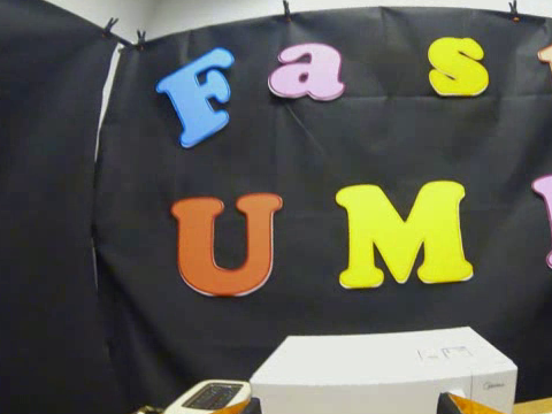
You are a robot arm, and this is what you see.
The surface at (282, 37) vs the microwave at (383, 399): is the first one nearer the camera? Return a boolean.
Answer:
false
Is the distance from the camera to the surface at (511, 280) smaller than the distance from the camera to the surface at (361, 143)? Return a boolean.
Answer:
true
depth of the surface at (363, 176)
Tell me briefly.
Answer:
Maybe 0.925 m.
Between the surface at (56, 143) and the surface at (223, 248), how far is it? Tell me briefly.
Answer:
It comes to 0.599 m.
How far back from the lens is the surface at (223, 248)? Tell me briefly.
Answer:
About 0.959 m.
